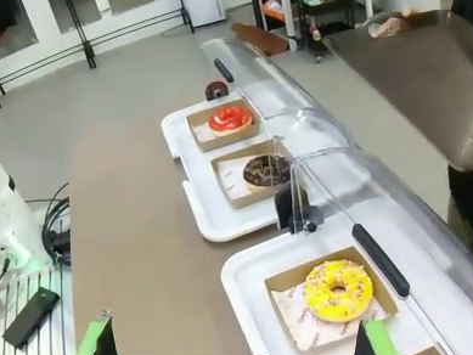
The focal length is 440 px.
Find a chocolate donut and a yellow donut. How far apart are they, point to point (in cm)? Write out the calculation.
Chocolate donut: pixel (268, 170), depth ≈ 78.2 cm
Yellow donut: pixel (338, 286), depth ≈ 59.4 cm
Difference in the image plane ≈ 19.1 cm
Depth difference = 78.2 − 59.4 = 18.8 cm
Straight-line distance = √(difference in the image plane² + depth difference²) = √(19.1² + 18.8²) = 26.8 cm
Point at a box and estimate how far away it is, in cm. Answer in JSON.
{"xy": [197, 120], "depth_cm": 101.1}
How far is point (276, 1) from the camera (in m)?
3.371
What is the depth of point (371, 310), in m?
0.563
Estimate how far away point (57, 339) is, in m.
0.838
